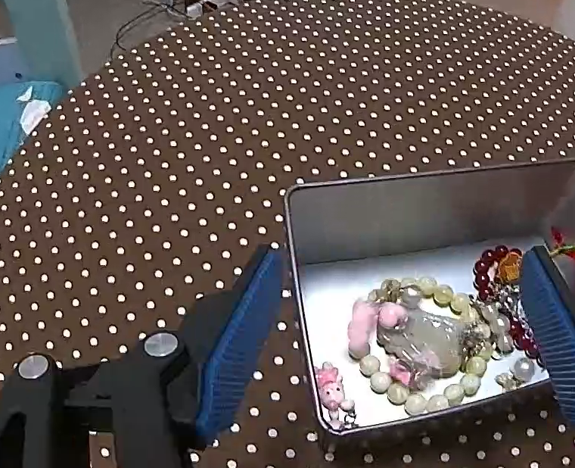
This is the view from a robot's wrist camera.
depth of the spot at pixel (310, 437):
18.9cm
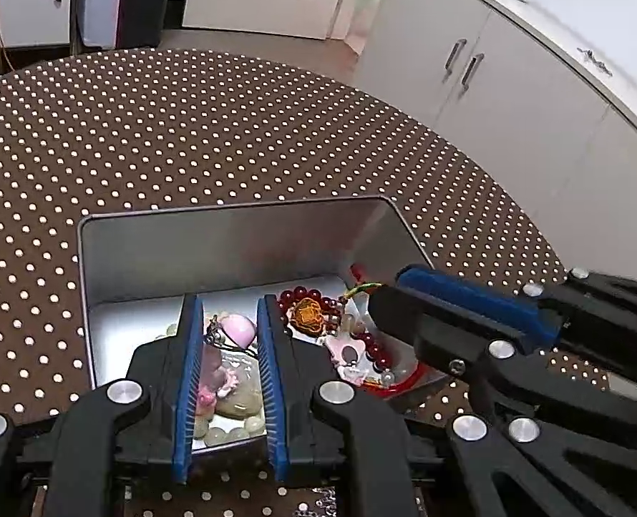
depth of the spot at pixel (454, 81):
103.2cm
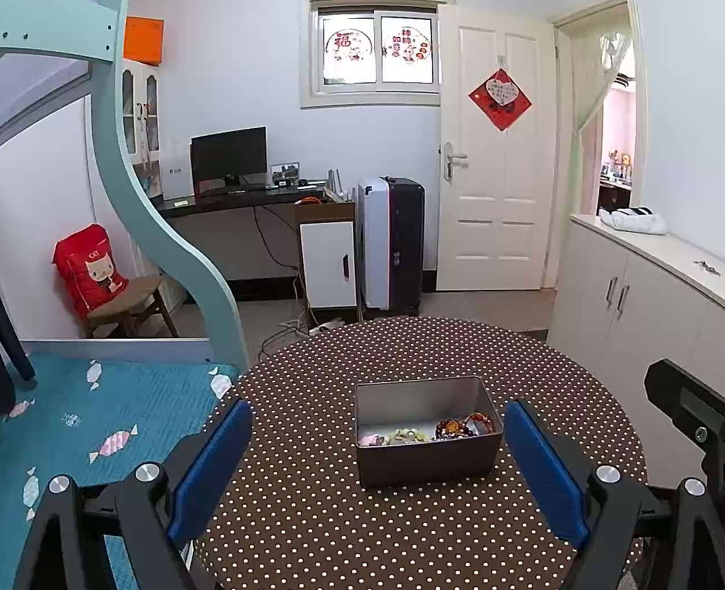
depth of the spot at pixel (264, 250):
235.1cm
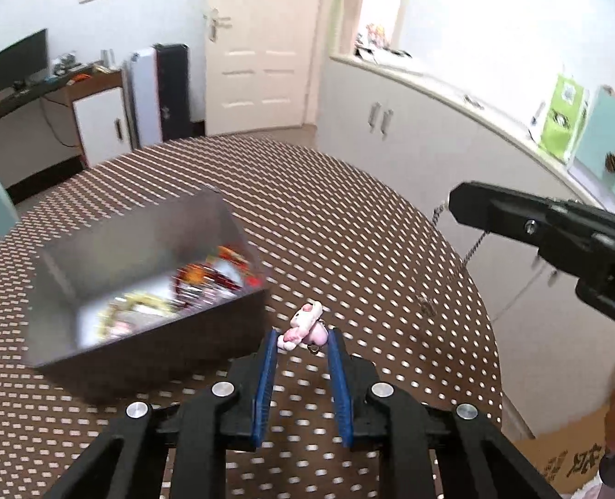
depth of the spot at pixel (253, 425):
6.4cm
